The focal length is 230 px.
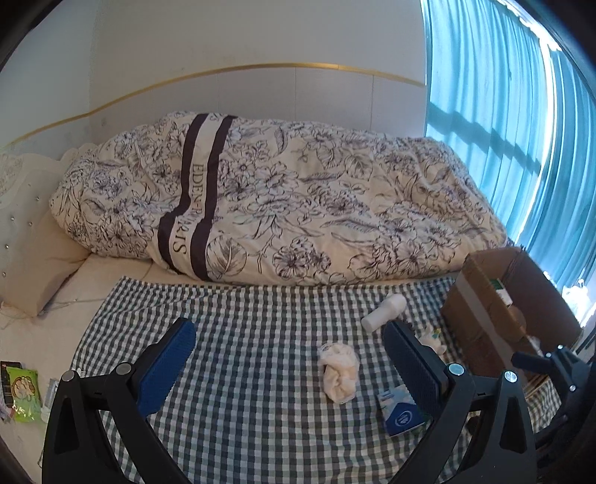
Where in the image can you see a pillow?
[33,271]

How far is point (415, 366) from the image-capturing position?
0.07m

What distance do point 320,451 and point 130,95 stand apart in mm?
1652

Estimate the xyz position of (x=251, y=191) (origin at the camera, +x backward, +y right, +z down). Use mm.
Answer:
(-635, -108, -183)

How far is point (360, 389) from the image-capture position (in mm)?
299

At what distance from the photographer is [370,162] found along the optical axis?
24.66 inches

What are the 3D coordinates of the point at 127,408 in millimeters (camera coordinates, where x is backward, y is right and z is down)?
(-45, -49, 47)

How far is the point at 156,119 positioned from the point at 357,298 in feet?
4.32

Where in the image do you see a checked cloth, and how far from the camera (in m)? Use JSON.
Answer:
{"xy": [253, 335], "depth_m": 0.391}

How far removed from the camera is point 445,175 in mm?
566

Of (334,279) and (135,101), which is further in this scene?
(135,101)

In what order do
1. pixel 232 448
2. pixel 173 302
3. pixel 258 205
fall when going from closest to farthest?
pixel 232 448 → pixel 173 302 → pixel 258 205

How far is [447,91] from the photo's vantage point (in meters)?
0.86

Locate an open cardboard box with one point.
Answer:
(499, 309)

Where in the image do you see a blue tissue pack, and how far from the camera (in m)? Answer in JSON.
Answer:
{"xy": [398, 409], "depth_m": 0.239}

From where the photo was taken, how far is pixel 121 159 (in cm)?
58.5

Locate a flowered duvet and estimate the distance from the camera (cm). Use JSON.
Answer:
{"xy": [282, 201], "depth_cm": 60.8}

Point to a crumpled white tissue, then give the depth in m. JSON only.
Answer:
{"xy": [339, 372], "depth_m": 0.300}

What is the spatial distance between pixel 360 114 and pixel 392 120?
0.592 ft

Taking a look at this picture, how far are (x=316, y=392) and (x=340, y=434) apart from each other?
0.259 feet

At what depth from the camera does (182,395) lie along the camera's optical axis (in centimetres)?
28.4

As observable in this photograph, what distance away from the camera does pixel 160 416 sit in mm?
246

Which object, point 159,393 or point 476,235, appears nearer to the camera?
point 159,393
